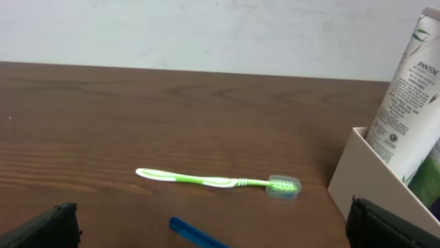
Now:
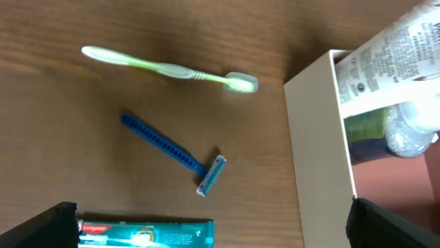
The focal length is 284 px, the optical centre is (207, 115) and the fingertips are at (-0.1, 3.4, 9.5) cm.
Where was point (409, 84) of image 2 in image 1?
[428, 108]
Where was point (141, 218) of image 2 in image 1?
out of view
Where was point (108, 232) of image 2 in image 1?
out of view
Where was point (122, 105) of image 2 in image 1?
[170, 214]
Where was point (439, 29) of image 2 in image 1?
[422, 65]
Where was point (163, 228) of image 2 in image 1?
out of view
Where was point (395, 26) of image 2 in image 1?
[392, 82]
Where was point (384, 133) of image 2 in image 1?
out of view
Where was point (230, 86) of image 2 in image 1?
[274, 187]
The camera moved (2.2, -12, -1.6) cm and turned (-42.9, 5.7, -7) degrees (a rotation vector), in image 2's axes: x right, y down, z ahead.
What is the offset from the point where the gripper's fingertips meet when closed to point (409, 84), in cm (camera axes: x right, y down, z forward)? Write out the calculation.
In image 1: (428, 108)
Lens distortion: small
Corrected for the turn = (428, 108) rotated by (42.9, -5.7, 7) degrees = (460, -109)
Shift in y = -109 − 84 = -193 px
Pixels from centre = -109 − 115 = -224 px
Depth = (focal length × move down − pixels from centre × move ahead) ÷ shift = (284 × (-12) − (-224) × (-1.6)) ÷ (-193) = (-3408 − 358.4) ÷ (-193) = -3766.4 ÷ (-193) = 19.5 cm
Right of the camera ≈ 14.1 cm
Down from the camera ≈ -2.1 cm
From the fingertips = (right, down, depth) − fingertips = (14.1, -2.1, 19.5) − (-0.1, 3.4, 9.5) = (14.2, -5.5, 10.0) cm
Between the fingers? no
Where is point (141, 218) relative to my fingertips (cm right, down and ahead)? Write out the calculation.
In image 1: out of view, so can't triangulate
Estimated depth ≈ 27.1 cm
Right of the camera = (x − centre x) × depth ÷ focal length = (141 − 207) × 27.1 ÷ 284 = -6.3 cm
Down from the camera = (y − centre y) × depth ÷ focal length = (218 − 115) × 27.1 ÷ 284 = 9.8 cm
From the fingertips = (right, down, depth) − fingertips = (-6.3, 9.8, 27.1) − (-0.1, 3.4, 9.5) = (-6.2, 6.4, 17.6) cm
Between the fingers? no
